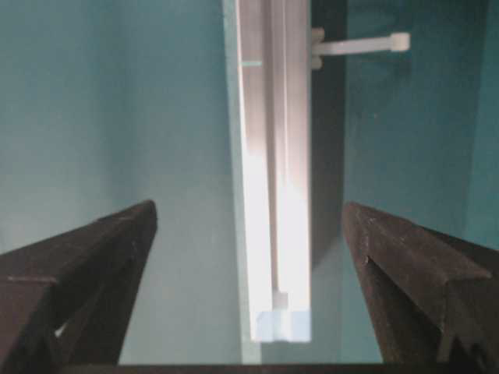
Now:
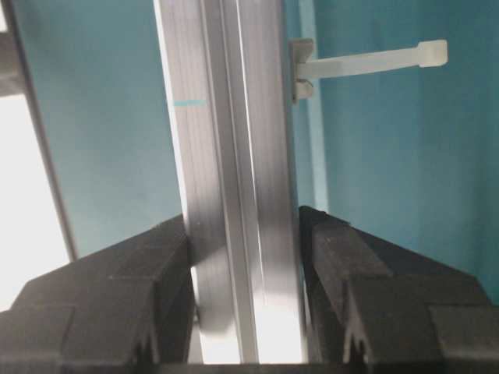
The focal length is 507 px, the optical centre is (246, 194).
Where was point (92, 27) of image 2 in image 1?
out of view
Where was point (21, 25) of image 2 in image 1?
out of view
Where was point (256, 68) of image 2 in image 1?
moved
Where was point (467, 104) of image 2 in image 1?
[487, 201]
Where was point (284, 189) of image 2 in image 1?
moved
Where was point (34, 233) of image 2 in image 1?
out of view
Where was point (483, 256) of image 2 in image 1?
out of view
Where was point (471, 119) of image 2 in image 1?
[491, 224]
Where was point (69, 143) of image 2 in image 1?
out of view
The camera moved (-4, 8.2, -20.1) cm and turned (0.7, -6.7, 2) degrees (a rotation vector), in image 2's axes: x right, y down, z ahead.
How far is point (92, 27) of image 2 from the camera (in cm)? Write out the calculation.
Same point in image 1: out of view, so can't triangulate
Depth by eye ≈ 47.6 cm
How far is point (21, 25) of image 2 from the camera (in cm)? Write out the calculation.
Same point in image 1: out of view, so can't triangulate
Depth by eye ≈ 48.6 cm
